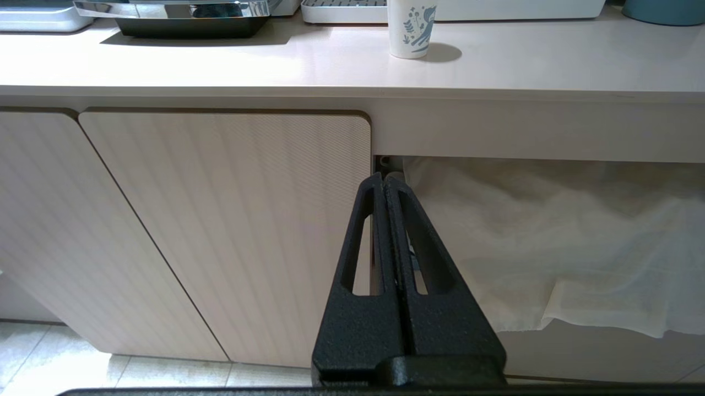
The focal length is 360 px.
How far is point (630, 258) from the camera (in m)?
0.70
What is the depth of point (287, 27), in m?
0.59
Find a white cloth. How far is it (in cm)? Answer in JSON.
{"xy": [571, 234], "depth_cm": 70.6}
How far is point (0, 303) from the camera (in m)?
1.13
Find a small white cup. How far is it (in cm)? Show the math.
Position in the image: (415, 40)
Endpoints: (389, 29), (432, 29)
Apparent size = 432 - 389 = 43 px
Real size ≈ 5.5 cm
Distance from the camera = focal length · real size / apparent size = 360 · 5.5 / 43 = 46.0 cm
